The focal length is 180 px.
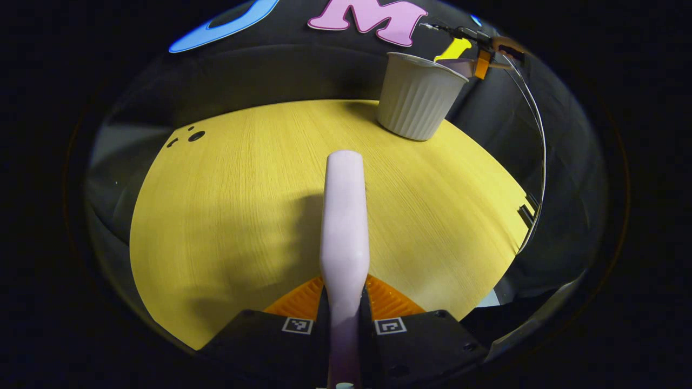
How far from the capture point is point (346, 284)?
3.97 inches

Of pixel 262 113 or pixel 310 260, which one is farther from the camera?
pixel 262 113

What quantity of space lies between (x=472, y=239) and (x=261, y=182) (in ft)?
1.287

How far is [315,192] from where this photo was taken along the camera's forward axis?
0.263 m

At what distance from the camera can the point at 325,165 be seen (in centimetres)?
30.3

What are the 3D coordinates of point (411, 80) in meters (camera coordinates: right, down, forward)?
(0.142, -0.290, 0.271)

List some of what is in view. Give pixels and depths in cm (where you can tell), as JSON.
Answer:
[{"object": "pale pink small broom", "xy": [344, 216], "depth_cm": 12.2}, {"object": "thin cable", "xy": [545, 162]}, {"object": "yellow desktop", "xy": [227, 216], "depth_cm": 21.1}, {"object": "white ribbed garbage bin", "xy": [417, 97], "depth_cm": 30.2}]

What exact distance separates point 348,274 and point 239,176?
263mm

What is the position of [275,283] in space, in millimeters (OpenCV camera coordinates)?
(-83, 115, 170)

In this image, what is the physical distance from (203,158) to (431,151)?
555mm

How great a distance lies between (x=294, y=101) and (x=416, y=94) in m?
0.381

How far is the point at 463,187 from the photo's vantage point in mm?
333

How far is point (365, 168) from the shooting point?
0.314 metres

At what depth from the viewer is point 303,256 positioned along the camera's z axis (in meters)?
0.198

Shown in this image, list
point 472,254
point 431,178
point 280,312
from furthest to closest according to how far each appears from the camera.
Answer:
point 431,178, point 472,254, point 280,312

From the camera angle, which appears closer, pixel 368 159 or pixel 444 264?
pixel 444 264

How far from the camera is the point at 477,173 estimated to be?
0.388m

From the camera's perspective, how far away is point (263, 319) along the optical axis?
0.062 meters
